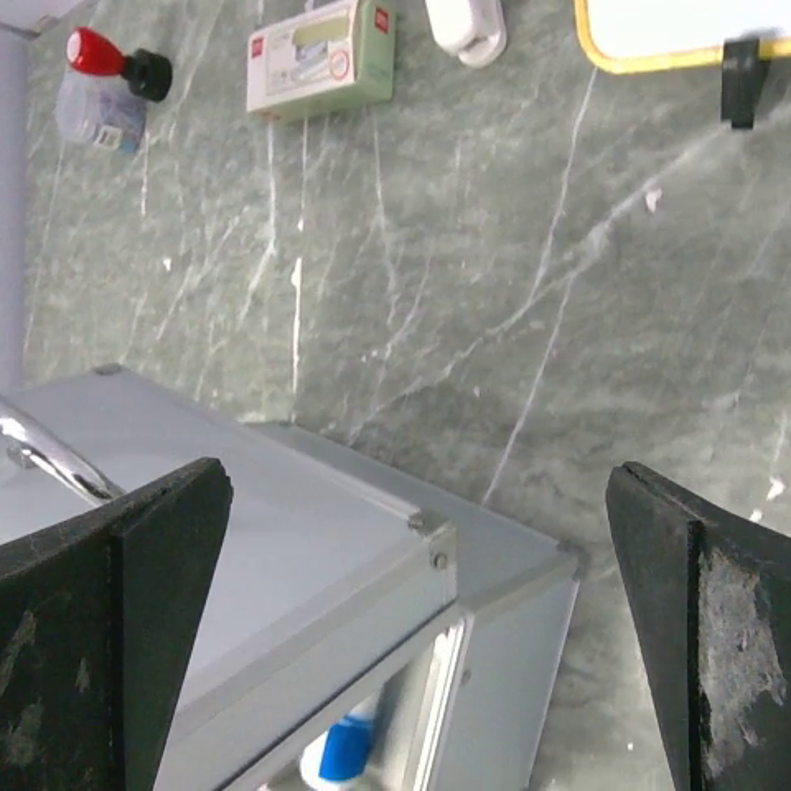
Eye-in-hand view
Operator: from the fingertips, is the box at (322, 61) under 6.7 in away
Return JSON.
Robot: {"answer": false}
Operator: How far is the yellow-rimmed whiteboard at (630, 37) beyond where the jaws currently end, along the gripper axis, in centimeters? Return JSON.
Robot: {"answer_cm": 22.0}
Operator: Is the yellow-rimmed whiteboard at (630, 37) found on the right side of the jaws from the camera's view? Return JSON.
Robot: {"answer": true}
